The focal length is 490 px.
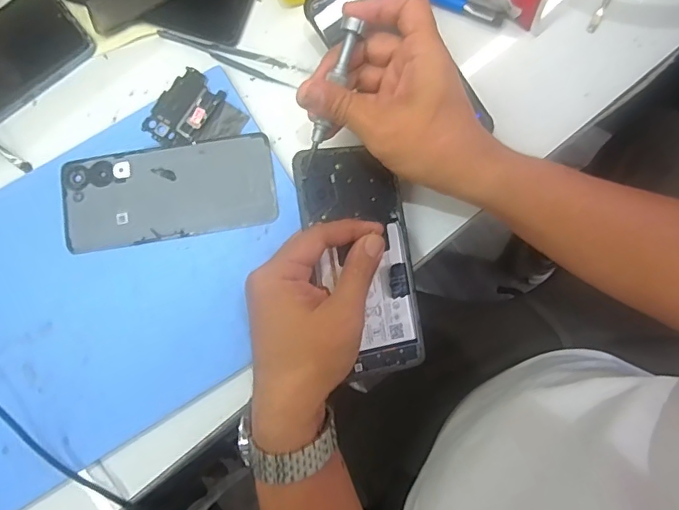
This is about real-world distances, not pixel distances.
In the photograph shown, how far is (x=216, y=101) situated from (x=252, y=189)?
0.08 m

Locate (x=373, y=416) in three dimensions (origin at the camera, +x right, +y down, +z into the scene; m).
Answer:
(0.037, 0.166, 0.513)

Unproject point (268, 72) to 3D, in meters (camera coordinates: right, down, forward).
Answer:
(-0.057, -0.152, 0.407)

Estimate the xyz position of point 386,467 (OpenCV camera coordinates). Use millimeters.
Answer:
(50, 214, 502)

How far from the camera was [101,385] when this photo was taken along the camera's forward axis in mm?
384

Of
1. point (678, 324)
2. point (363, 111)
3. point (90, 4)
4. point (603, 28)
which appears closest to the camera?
point (363, 111)

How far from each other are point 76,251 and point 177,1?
0.718 feet

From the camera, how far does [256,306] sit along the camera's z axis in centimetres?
31.3

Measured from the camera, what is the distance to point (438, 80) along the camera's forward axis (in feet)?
0.96

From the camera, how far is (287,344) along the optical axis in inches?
11.86

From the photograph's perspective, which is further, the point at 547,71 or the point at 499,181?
the point at 547,71

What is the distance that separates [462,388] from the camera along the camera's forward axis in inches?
20.25

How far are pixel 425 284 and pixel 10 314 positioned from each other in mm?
909

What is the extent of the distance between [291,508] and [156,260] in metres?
0.20

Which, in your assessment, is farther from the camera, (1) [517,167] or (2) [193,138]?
(2) [193,138]

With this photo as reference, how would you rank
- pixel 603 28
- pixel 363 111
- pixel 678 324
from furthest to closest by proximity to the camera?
pixel 603 28
pixel 678 324
pixel 363 111

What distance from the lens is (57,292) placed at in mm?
392

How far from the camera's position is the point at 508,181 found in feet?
1.00

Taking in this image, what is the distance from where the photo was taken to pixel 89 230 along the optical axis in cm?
39.7

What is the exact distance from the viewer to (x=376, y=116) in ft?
0.98

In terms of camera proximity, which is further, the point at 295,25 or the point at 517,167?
the point at 295,25

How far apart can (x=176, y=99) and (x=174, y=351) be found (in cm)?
19.9

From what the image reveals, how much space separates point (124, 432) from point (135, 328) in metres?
0.07
